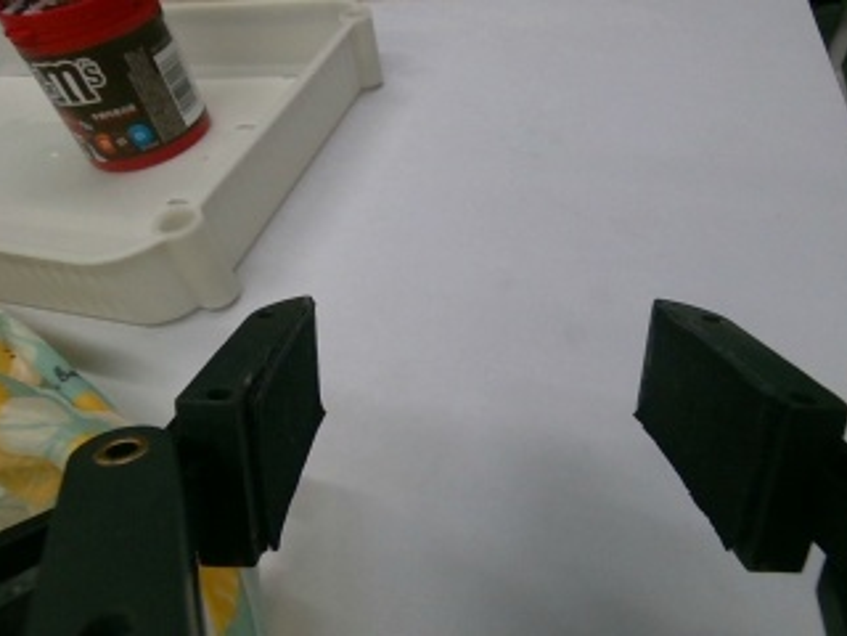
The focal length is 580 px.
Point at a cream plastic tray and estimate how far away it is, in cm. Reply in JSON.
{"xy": [51, 234], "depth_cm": 25.5}
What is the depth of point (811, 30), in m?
0.28
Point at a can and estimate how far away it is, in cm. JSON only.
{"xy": [99, 49], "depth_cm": 23.9}
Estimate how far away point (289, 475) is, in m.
0.09
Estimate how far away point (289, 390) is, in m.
0.09
